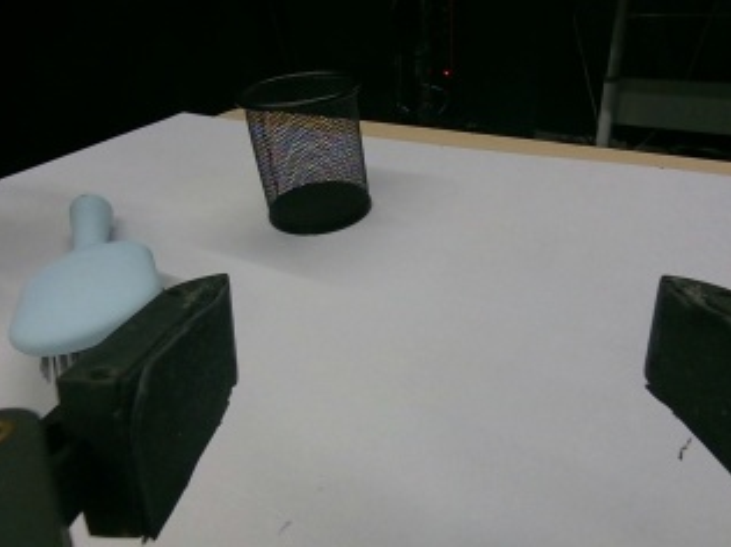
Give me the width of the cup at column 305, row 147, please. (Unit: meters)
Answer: I'd say 0.076m.
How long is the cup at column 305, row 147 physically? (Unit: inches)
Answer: Best guess, 5.0in.
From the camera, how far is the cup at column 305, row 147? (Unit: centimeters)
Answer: I'd estimate 34.0cm.
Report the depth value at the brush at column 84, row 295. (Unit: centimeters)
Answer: I'd say 26.3cm.
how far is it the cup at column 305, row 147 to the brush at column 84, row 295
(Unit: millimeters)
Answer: 160mm or so.
